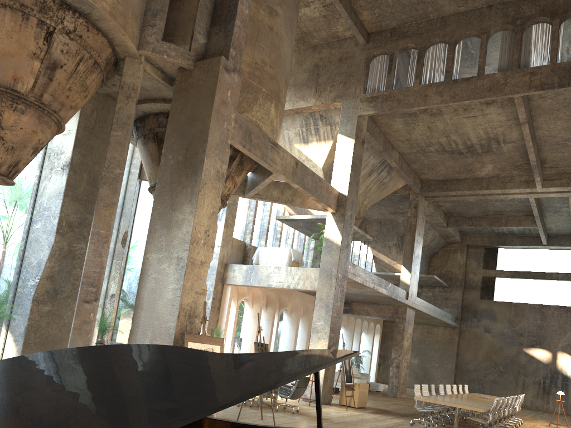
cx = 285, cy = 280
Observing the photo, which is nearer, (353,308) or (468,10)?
(468,10)

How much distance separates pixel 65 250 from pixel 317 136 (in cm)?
969

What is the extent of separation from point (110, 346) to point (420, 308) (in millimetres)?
20774

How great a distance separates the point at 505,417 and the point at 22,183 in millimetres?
40672

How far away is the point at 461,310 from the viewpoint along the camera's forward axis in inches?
1124

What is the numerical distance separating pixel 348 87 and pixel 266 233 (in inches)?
245

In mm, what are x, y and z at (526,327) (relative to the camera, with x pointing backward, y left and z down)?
(-26731, -13155, 2606)

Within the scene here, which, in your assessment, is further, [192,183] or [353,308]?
[353,308]

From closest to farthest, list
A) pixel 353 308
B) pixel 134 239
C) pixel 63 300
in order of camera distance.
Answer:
1. pixel 63 300
2. pixel 353 308
3. pixel 134 239

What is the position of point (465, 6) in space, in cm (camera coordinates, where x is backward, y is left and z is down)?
(-1370, -503, -766)

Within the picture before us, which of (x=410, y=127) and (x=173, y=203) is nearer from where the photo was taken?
(x=173, y=203)

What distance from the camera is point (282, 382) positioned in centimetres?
156

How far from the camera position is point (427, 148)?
59.1 ft

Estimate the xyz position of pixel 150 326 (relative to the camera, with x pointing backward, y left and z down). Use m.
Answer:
(-8.42, 2.32, 0.79)

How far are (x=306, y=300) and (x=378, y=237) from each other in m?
7.91

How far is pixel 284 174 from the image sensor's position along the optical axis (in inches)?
482

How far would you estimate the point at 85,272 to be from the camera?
844 cm

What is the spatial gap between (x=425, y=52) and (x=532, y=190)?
25.8 feet

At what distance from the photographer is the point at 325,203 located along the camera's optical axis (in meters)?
14.2

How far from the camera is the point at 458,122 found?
15759 millimetres

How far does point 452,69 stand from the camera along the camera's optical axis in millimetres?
13962

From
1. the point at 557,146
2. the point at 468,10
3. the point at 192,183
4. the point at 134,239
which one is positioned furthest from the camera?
the point at 134,239

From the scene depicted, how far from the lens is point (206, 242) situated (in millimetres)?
8628
